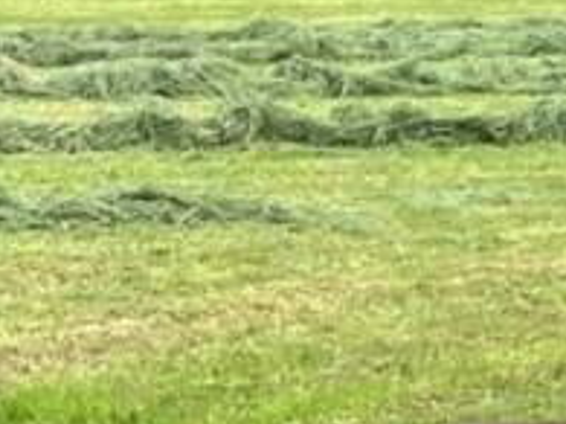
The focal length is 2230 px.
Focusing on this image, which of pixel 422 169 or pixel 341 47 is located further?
pixel 341 47

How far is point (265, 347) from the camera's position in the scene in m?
11.3

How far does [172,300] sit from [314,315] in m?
0.91

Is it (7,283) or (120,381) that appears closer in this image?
(120,381)

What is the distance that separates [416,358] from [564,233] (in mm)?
3761

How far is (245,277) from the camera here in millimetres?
13169

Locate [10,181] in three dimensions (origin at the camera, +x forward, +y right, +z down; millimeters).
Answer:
(16439, -1998, -221)

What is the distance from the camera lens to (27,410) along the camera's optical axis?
33.0ft

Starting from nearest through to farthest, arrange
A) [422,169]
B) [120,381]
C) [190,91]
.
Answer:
[120,381] < [422,169] < [190,91]

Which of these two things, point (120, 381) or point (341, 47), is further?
point (341, 47)

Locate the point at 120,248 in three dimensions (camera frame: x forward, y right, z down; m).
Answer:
(14.17, -1.03, 0.23)

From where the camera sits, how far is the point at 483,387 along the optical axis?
33.7ft

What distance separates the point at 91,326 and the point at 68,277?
4.70 feet

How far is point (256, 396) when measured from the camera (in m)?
10.3

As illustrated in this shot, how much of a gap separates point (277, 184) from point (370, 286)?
12.8 ft

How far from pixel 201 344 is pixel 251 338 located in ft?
0.88

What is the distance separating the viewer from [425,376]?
10.6 metres

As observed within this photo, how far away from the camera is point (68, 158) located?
1784 cm

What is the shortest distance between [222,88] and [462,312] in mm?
10186

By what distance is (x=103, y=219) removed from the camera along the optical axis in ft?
49.7

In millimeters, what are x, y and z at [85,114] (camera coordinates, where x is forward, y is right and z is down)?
(20003, -1757, -863)

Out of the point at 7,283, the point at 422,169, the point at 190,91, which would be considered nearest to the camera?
the point at 7,283

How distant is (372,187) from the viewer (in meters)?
16.6
